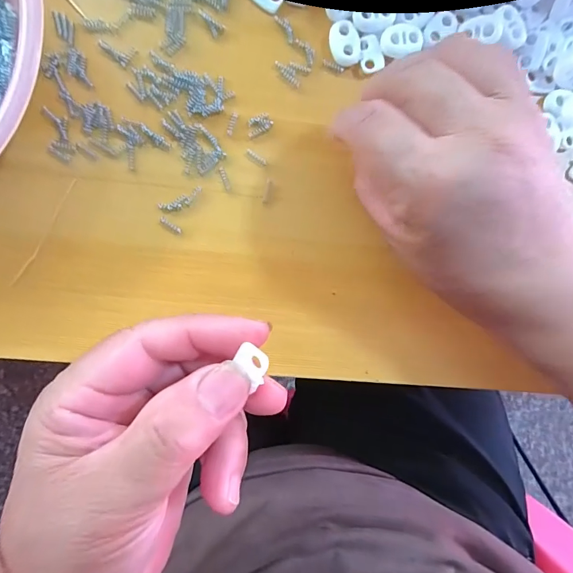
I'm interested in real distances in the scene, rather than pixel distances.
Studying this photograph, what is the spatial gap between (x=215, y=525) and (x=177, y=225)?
0.599 feet

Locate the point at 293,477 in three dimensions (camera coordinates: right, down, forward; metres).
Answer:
(0.005, 0.130, 0.265)

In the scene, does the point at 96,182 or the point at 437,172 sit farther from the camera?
the point at 96,182

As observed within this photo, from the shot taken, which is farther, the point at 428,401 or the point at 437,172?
the point at 428,401

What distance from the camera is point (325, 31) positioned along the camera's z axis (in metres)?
0.209

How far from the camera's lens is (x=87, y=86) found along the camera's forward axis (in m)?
0.198

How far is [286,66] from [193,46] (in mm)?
48

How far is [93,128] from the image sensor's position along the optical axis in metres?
0.197

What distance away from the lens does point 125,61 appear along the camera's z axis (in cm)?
20.0

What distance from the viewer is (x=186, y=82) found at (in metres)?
0.201

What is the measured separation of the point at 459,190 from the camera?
0.452ft

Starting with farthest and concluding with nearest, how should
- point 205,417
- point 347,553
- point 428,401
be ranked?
1. point 428,401
2. point 347,553
3. point 205,417

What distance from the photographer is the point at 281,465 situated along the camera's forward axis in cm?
27.6

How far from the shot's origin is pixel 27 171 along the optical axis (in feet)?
0.631

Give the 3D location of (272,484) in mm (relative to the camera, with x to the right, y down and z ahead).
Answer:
(-10, 132, 258)

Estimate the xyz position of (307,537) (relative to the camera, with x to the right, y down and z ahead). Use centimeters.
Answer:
(1.2, 14.8, 22.8)

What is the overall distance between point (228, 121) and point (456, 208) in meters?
0.124

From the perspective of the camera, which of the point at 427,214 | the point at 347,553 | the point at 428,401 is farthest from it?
the point at 428,401

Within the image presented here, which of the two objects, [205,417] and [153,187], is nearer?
[205,417]

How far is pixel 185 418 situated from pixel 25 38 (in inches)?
6.56

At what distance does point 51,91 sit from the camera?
0.195 meters

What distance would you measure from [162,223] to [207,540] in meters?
0.188

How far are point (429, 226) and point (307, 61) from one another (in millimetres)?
121
